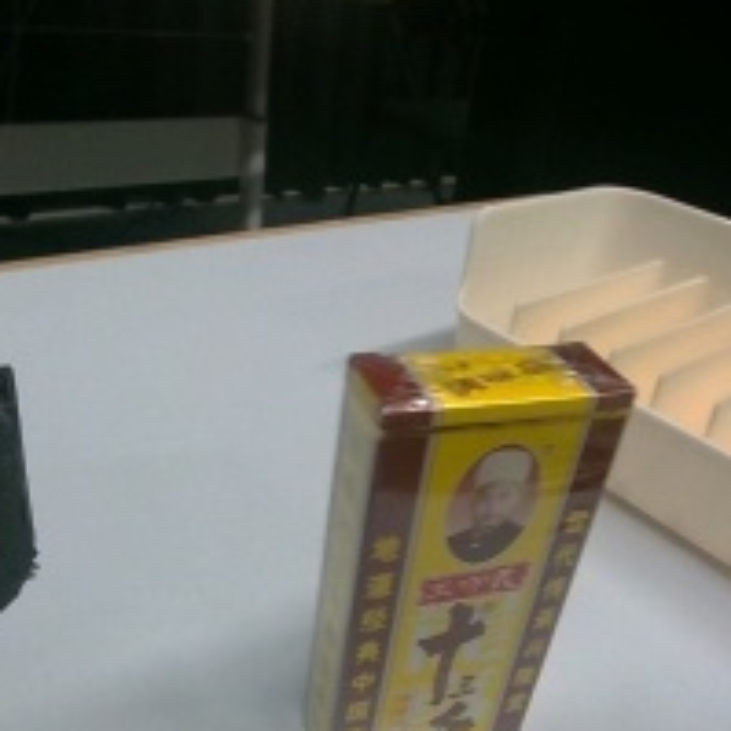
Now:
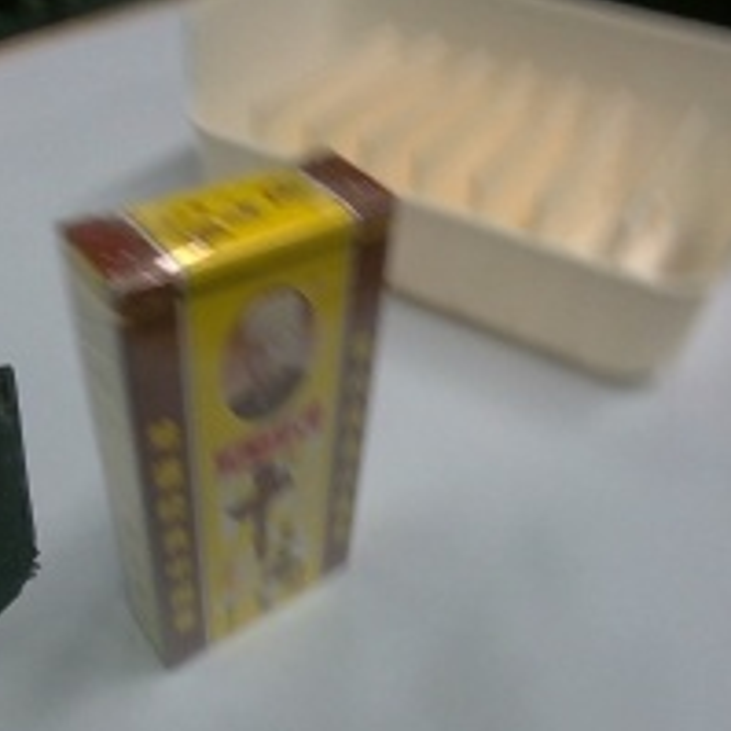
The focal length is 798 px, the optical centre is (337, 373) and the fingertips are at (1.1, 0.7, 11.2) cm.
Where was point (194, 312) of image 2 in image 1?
[440, 445]
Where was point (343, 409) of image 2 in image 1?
[546, 579]
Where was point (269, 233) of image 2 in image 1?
[519, 395]
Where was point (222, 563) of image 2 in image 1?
[401, 692]
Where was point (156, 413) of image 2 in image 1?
[385, 526]
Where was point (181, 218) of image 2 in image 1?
[446, 369]
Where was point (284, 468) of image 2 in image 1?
[480, 617]
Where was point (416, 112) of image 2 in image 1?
[669, 336]
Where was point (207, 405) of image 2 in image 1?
[429, 533]
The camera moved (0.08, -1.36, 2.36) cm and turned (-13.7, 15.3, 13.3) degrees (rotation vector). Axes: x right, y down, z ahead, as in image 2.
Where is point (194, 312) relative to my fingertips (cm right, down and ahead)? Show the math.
Match in image 1: (440, 445)
Lens distortion: small
With the camera's turn undone = (440, 445) rotated by (13.7, -15.3, -13.3) degrees = (218, 253)
Shift in y = 253 − 312 = -59 px
Pixels from centre = 253 − 373 = -120 px
Depth = (focal length × move down − pixels from centre × move ahead) / shift = (798 × (-1.36) − (-120) × 2.36) / (-59) = (-1085.28 − (-283.2)) / (-59) = -802.08 / (-59) = 13.6 cm
Right of the camera = (x − centre x) × depth / focal length = (194 − 337) × 13.6 / 798 = -2.4 cm
Down from the camera = (y − centre y) × depth / focal length = (312 − 373) × 13.6 / 798 = -1.0 cm
Offset = (right, down, depth) − fingertips = (-2.4, -1.0, 13.6) − (1.1, 0.7, 11.2) = (-3.5, -1.7, 2.4) cm
Between the fingers? no
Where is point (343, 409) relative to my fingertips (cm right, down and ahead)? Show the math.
Match in image 1: (546, 579)
Lens distortion: small
With the camera's turn undone = (546, 579) rotated by (13.7, -15.3, -13.3) degrees = (344, 355)
Shift in y = 355 − 409 = -54 px
Pixels from centre = 355 − 373 = -18 px
Depth = (focal length × move down − pixels from centre × move ahead) / shift = (798 × (-1.36) − (-18) × 2.36) / (-54) = (-1085.28 − (-42.48)) / (-54) = -1042.8 / (-54) = 19.3 cm
Right of the camera = (x − centre x) × depth / focal length = (343 − 337) × 19.3 / 798 = 0.1 cm
Down from the camera = (y − centre y) × depth / focal length = (409 − 373) × 19.3 / 798 = 0.9 cm
Offset = (right, down, depth) − fingertips = (0.1, 0.9, 19.3) − (1.1, 0.7, 11.2) = (-1.0, 0.2, 8.1) cm
Between the fingers? no
